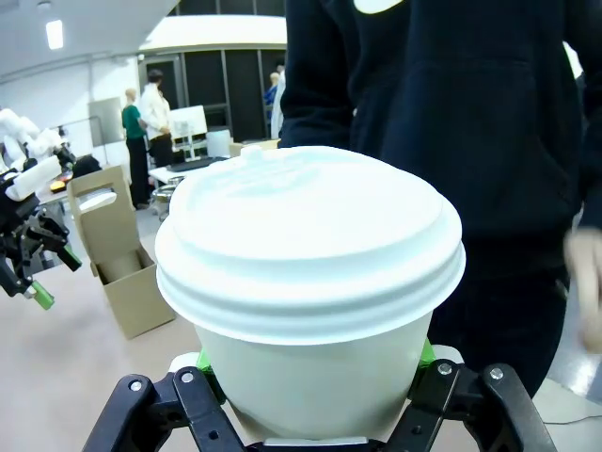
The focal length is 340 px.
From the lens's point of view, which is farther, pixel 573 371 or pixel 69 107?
pixel 69 107

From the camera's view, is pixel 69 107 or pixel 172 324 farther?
pixel 69 107

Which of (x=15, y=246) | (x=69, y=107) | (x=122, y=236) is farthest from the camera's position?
(x=69, y=107)

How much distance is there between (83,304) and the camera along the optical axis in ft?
1.705

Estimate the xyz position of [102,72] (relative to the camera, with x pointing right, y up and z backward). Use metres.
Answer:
(-3.541, 2.892, -4.924)

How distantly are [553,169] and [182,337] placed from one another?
0.475m

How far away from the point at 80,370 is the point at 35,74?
20.914ft

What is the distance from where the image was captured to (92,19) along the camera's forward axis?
3111 millimetres

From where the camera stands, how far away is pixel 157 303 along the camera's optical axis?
1.482ft

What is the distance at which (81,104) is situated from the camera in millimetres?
4847

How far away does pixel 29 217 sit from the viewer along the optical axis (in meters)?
0.352

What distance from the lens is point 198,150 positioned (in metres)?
5.139

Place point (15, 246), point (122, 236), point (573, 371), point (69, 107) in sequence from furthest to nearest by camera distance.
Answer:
1. point (69, 107)
2. point (573, 371)
3. point (122, 236)
4. point (15, 246)

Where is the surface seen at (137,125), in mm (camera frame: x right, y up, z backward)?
(-2157, 1429, -4027)

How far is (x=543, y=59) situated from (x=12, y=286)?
60.4 centimetres

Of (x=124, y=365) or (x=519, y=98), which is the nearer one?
(x=519, y=98)

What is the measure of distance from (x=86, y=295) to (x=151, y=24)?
16.409 ft

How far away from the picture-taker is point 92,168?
1707 mm

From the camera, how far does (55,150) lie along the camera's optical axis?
167.5 centimetres

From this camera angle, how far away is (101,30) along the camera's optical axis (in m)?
3.602

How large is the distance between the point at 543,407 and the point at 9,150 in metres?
3.176

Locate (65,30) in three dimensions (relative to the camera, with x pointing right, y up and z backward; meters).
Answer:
(-3.054, 2.633, -3.091)

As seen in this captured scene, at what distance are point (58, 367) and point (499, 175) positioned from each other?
56.8 cm
